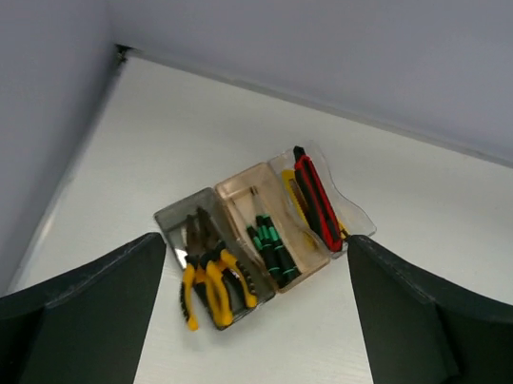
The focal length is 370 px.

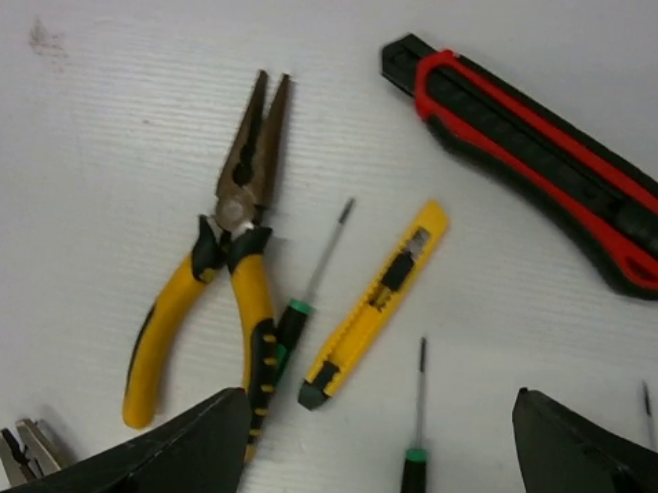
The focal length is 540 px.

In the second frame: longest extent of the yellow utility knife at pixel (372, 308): 10.1 centimeters.
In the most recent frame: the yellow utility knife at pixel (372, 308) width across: 1.5 centimeters.
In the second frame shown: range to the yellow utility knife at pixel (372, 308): 23.0 centimeters.
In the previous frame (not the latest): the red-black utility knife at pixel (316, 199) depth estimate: 51.1 centimeters.
